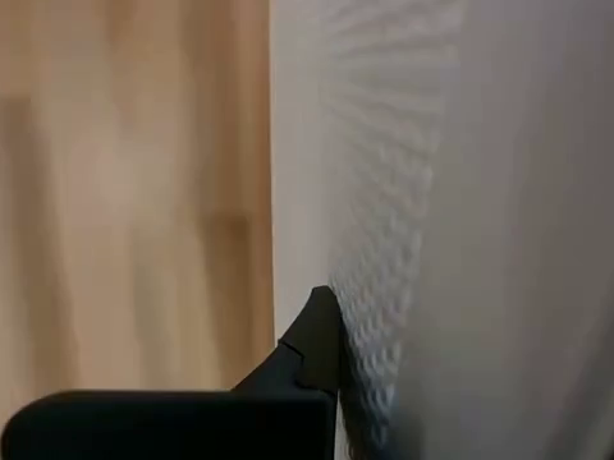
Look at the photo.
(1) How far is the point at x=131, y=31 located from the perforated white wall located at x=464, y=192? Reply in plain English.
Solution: The point at x=131, y=31 and the perforated white wall located at x=464, y=192 sit about 11.0 inches from each other.
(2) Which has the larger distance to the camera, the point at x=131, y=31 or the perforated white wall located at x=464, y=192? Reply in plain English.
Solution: Of the point at x=131, y=31 and the perforated white wall located at x=464, y=192, the more remote from the camera is the point at x=131, y=31.
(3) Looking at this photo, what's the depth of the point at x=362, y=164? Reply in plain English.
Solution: The distance from the camera to the point at x=362, y=164 comes out to 3.4 inches.
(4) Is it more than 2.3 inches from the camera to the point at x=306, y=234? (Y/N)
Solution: Y.
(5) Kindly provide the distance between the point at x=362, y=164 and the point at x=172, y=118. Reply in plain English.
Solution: The segment joining the point at x=362, y=164 and the point at x=172, y=118 has a length of 9.0 inches.
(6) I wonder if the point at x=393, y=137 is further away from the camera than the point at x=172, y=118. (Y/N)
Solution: N.
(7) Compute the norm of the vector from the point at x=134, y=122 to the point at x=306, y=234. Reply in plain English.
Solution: Taking depth into account, the point at x=134, y=122 and the point at x=306, y=234 are 7.8 inches apart.
